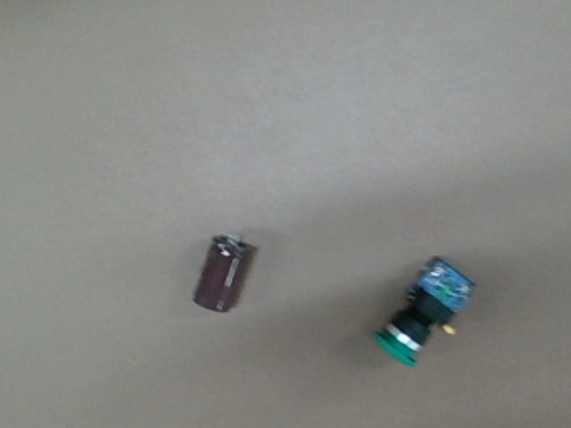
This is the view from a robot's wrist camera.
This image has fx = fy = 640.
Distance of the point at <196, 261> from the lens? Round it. 50 centimeters
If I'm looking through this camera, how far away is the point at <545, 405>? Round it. 48 centimeters
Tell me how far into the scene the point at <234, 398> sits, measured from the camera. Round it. 50 centimeters
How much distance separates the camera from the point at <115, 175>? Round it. 50 centimeters
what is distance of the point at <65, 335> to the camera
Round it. 51 centimeters
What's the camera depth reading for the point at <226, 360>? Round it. 50 centimeters
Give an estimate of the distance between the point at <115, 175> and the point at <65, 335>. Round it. 13 centimeters
